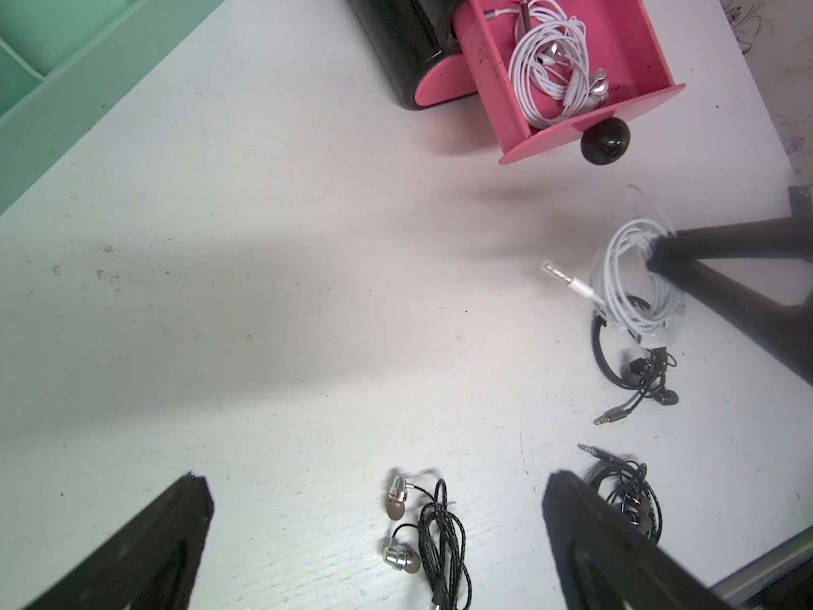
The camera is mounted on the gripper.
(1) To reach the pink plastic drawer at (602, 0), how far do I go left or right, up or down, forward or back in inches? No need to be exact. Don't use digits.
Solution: seven inches right, six inches up and twelve inches forward
